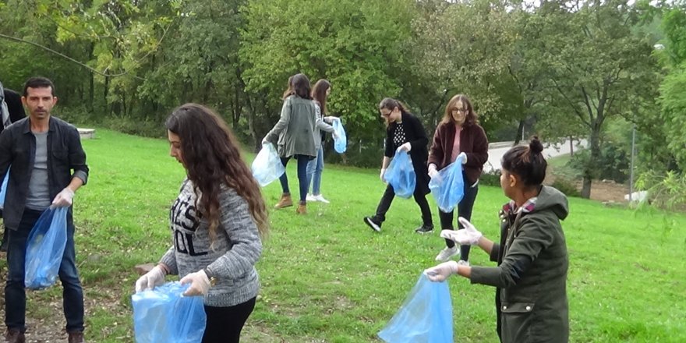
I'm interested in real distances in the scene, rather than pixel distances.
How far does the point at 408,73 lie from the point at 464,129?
22664mm

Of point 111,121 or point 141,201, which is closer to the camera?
point 141,201

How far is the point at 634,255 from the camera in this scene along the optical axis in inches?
370

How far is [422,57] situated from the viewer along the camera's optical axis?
27.0m

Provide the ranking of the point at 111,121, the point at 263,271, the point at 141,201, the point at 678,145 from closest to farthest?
the point at 263,271 → the point at 141,201 → the point at 678,145 → the point at 111,121

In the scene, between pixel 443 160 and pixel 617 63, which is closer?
pixel 443 160

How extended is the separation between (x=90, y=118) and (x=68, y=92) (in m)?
3.26

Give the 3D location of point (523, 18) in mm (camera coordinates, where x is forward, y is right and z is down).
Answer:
(28438, 7773, -6598)

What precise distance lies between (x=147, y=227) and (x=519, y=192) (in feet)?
18.6

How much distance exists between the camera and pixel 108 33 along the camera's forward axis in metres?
6.40

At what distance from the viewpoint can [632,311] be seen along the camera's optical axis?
5.93 meters

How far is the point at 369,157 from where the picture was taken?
102ft

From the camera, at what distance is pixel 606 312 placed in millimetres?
5688

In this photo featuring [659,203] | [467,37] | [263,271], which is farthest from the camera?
[467,37]

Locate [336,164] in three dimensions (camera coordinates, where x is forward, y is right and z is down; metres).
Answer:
(30.39, -0.31, -0.34)

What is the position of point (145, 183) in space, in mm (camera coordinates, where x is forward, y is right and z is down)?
(11695, -3501, 214)

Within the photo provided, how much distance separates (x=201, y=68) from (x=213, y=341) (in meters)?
29.3

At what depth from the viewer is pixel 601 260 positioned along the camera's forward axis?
830 cm

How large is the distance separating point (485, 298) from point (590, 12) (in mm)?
25285

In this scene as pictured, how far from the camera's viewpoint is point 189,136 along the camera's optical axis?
8.90 feet

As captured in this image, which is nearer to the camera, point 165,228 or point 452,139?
point 452,139

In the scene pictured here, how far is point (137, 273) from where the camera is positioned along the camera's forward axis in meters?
5.88

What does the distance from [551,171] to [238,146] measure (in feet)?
112
